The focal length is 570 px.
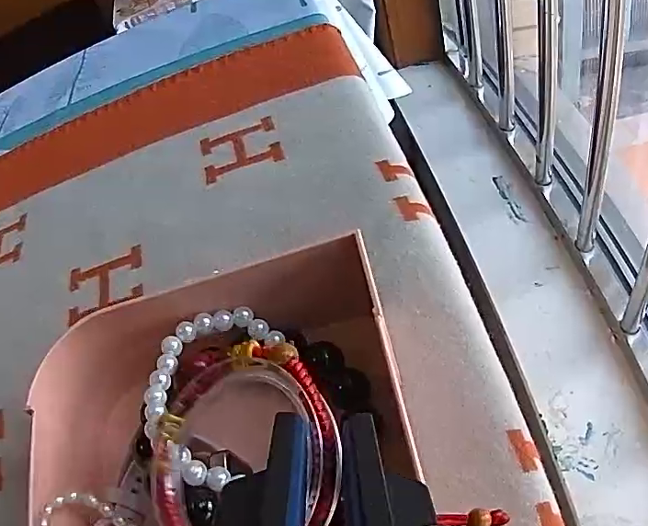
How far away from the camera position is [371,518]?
8.4 cm

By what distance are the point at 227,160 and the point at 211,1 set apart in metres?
0.26

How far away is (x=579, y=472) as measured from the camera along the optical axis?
1.572ft

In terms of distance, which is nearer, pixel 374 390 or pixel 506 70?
pixel 374 390

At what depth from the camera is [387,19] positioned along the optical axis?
879 millimetres

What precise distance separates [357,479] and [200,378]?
0.11 m

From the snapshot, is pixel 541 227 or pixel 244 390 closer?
pixel 244 390

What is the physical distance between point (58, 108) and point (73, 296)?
23.2 cm

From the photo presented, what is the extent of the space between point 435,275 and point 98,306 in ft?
0.54

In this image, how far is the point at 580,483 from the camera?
0.47 m

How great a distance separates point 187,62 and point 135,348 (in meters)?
0.28

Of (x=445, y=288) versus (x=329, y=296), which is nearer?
(x=329, y=296)

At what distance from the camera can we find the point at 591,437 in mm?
496

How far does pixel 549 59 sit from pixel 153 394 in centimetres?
54.3

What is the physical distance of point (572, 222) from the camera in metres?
0.65

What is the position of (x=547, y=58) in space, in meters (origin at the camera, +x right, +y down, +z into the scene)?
(0.240, -0.223, 0.547)

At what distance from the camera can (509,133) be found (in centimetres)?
76.2

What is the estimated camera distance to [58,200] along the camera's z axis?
1.105ft

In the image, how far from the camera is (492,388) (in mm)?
196

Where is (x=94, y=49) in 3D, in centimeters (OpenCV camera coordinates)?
(-22.2, -21.1, 48.9)

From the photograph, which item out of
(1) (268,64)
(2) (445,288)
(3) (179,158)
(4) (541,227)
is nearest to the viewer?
(2) (445,288)

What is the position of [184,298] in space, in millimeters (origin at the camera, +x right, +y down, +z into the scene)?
(-50, 12, 199)

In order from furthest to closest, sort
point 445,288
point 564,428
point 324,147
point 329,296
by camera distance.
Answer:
1. point 564,428
2. point 324,147
3. point 445,288
4. point 329,296
